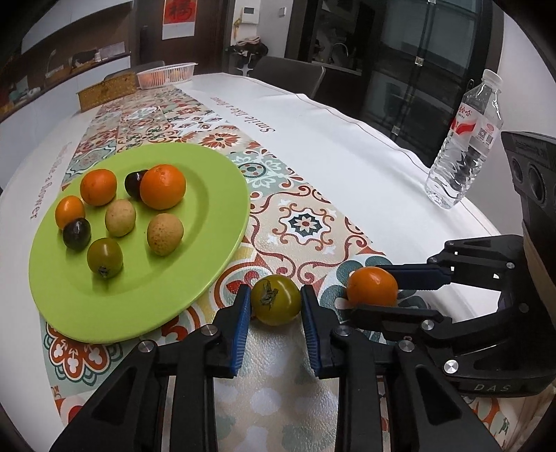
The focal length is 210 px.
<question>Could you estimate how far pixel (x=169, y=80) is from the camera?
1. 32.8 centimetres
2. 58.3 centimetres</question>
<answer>2.</answer>
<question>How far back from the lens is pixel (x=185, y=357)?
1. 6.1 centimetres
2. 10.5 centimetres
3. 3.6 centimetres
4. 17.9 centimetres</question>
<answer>1.</answer>
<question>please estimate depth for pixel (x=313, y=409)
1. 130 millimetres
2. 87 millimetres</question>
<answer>2.</answer>
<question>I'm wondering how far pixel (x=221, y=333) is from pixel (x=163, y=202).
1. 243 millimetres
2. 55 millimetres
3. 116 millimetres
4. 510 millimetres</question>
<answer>3.</answer>
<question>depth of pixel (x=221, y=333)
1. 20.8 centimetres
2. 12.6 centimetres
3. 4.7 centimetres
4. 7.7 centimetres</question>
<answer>4.</answer>
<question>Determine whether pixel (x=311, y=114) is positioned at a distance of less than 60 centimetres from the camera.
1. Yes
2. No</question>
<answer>1.</answer>
